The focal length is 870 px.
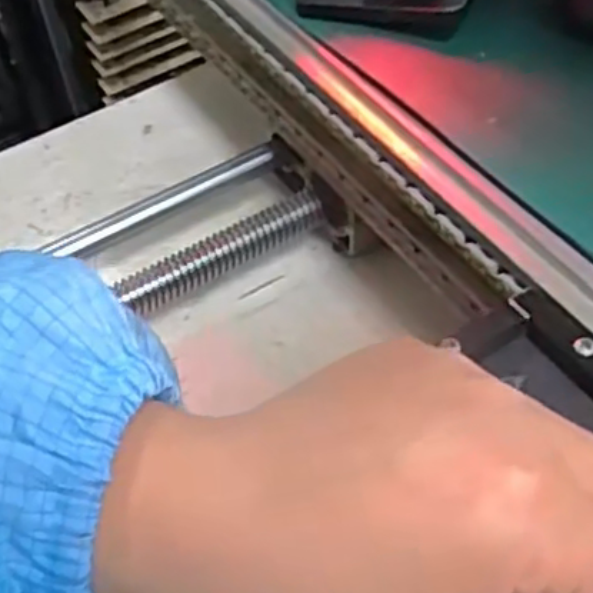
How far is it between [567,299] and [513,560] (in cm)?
14.9

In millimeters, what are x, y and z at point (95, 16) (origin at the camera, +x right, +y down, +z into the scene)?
(-173, -240, 743)

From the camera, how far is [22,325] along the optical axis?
0.693 ft

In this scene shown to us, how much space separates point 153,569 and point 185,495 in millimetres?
18

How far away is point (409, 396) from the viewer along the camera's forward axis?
0.654 ft

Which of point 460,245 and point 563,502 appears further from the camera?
point 460,245

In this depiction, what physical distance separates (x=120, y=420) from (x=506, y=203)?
0.187 meters

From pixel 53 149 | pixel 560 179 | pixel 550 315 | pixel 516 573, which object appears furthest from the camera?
pixel 53 149

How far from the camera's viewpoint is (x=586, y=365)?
286 mm

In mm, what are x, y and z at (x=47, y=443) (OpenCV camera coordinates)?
(-56, 33, 193)

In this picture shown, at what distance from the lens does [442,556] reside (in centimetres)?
17.9

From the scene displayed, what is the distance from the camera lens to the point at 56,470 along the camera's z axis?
0.628ft

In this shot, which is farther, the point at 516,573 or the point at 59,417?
the point at 59,417

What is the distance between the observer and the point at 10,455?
186 millimetres

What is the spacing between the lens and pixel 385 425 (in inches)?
7.71

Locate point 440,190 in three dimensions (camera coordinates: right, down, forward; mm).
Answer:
(57, -42, 346)

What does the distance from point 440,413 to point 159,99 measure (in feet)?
1.412

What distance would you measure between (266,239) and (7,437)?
27.1cm

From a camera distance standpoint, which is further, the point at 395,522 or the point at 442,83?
the point at 442,83

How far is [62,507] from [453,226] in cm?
20.1

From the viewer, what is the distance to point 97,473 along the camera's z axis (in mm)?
197

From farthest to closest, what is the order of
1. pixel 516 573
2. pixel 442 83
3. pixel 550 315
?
pixel 442 83
pixel 550 315
pixel 516 573

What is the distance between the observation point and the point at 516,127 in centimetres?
35.9
